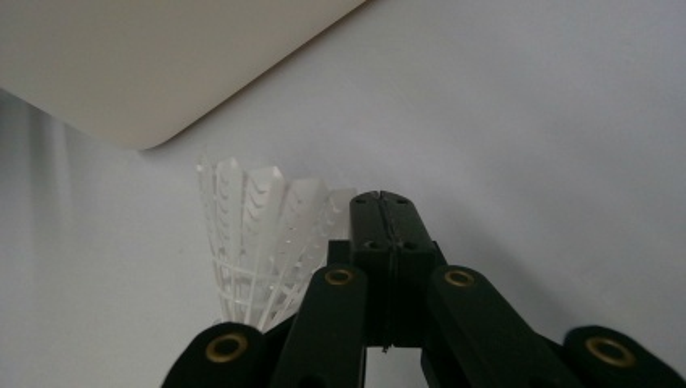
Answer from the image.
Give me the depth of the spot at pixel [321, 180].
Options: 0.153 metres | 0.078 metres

0.153 metres

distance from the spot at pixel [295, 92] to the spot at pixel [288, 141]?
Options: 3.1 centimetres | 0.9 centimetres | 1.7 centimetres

3.1 centimetres

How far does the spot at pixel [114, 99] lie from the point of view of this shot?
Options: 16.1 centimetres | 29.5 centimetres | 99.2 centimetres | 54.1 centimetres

16.1 centimetres

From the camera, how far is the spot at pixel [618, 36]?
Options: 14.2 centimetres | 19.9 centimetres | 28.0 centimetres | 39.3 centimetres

14.2 centimetres

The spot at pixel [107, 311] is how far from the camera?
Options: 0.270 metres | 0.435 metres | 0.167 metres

0.167 metres

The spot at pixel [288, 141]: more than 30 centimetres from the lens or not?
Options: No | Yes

No

